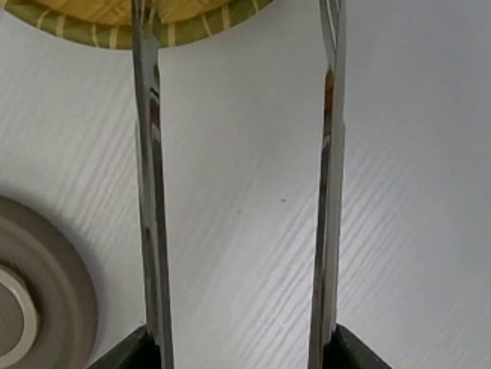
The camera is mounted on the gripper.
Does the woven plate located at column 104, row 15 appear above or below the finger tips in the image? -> above
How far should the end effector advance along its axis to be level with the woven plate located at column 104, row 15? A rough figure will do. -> approximately 14 centimetres
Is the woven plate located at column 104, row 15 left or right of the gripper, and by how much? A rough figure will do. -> 6 centimetres to the left
